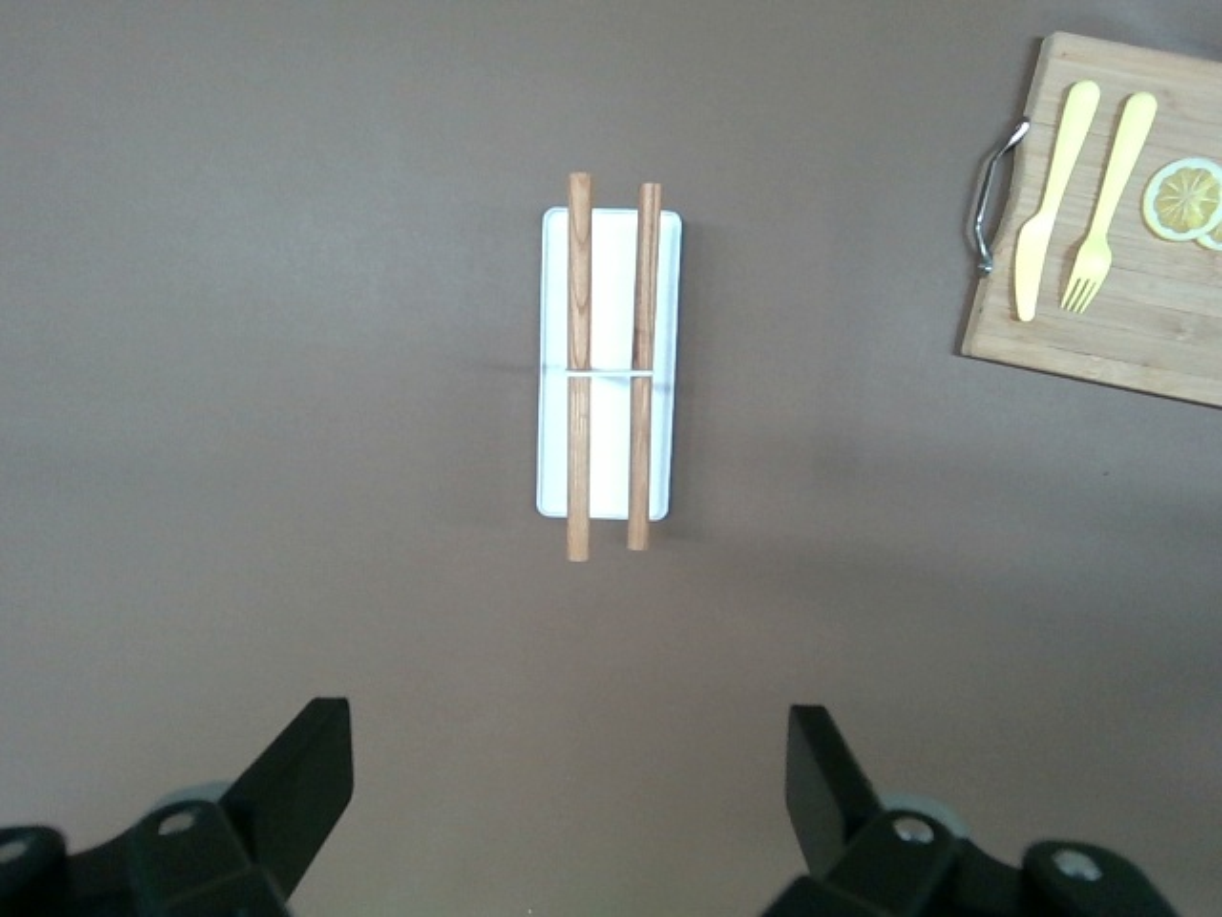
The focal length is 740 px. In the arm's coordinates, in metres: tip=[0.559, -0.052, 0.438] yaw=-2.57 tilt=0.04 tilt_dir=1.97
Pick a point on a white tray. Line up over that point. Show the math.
White tray: pixel (613, 234)
Where the gripper would land: (607, 482)
Gap right in the image: about 0.009 m
Gap up in the image: about 0.183 m
Image right, in the arm's axes = (cos(yaw), sin(yaw)) = (cos(-2.57), sin(-2.57)) = (-0.841, -0.541)
Image up, in the arm's axes = (-sin(yaw), cos(yaw)) = (0.541, -0.841)
Move = gap right * image right + gap up * image up = 0.009 * (-0.841, -0.541) + 0.183 * (0.541, -0.841) = (0.091, -0.159) m
Target = tip + move = (0.559, -0.052) + (0.091, -0.159) = (0.650, -0.211) m
Distance to move = sqrt(0.091^2 + (-0.159)^2) = 0.183 m
Lined up before moving (within 0.02 m)? 0.183 >= 0.02, so no
